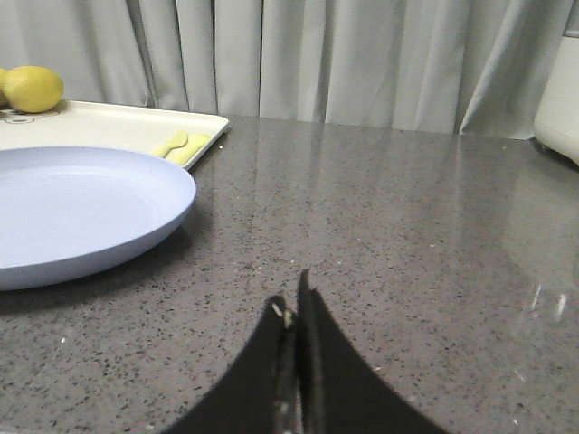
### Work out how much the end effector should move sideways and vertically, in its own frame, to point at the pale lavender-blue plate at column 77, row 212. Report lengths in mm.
178 to the left / 64 down

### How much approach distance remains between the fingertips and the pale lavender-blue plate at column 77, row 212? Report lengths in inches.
9.7

